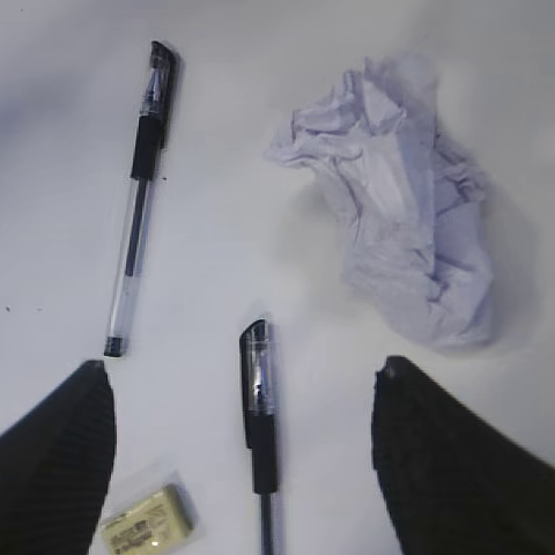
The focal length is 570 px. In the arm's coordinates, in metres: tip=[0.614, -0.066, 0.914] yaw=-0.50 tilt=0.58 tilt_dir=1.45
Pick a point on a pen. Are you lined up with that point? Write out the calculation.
Pen: at (156, 101)
Where the gripper would land: (303, 345)
Gap right in the picture ≈ -0.070 m
Gap up in the picture ≈ 0.116 m
Picture right, in the arm's axes = (cos(yaw), sin(yaw)) = (cos(-0.50), sin(-0.50)) = (0.878, -0.479)
Picture up, in the arm's axes = (-sin(yaw), cos(yaw)) = (0.479, 0.878)
Move = gap right × picture right + gap up × picture up = -0.070 × (0.878, -0.479) + 0.116 × (0.479, 0.878) = (-0.006, 0.135) m
New position = tip + move = (0.614, -0.066) + (-0.006, 0.135) = (0.608, 0.069) m
Distance to move = √((-0.006)² + 0.135²) = 0.135 m
Lined up (within 0.02 m)? 0.135 ≥ 0.02, so no
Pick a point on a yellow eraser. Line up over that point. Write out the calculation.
Yellow eraser: at (154, 526)
Where the gripper would land: (303, 345)
Gap right in the picture ≈ -0.061 m
Gap up in the picture ≈ -0.072 m
Picture right, in the arm's axes = (cos(yaw), sin(yaw)) = (cos(-0.50), sin(-0.50)) = (0.878, -0.479)
Picture up, in the arm's axes = (-sin(yaw), cos(yaw)) = (0.479, 0.878)
Move = gap right × picture right + gap up × picture up = -0.061 × (0.878, -0.479) + (-0.072) × (0.479, 0.878) = (-0.088, -0.034) m
New position = tip + move = (0.614, -0.066) + (-0.088, -0.034) = (0.526, -0.100) m
Distance to move = √((-0.088)² + (-0.034)²) = 0.094 m
Lined up already (within 0.02 m)? 0.094 ≥ 0.02, so no
